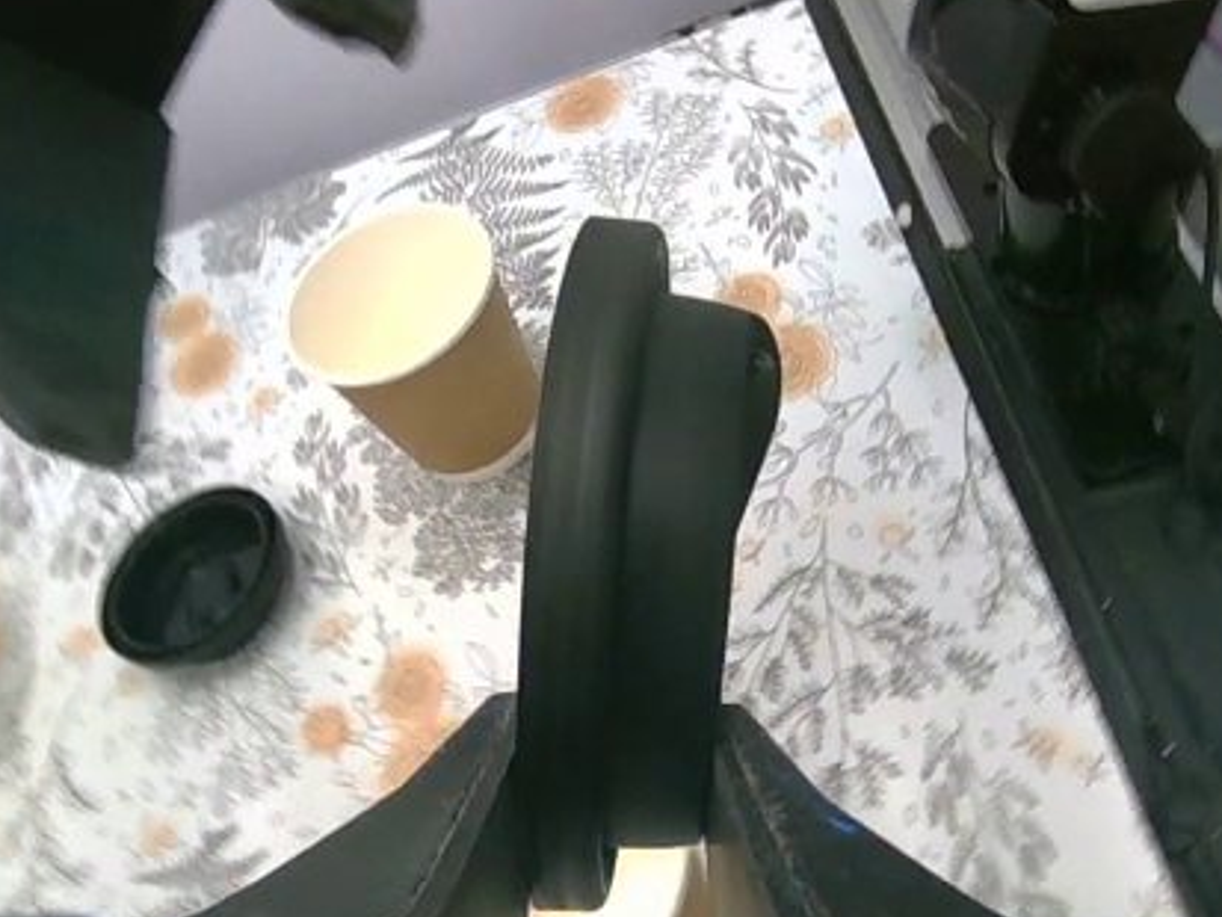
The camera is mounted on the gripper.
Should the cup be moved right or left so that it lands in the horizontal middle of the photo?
Right

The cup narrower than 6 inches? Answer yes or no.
Yes

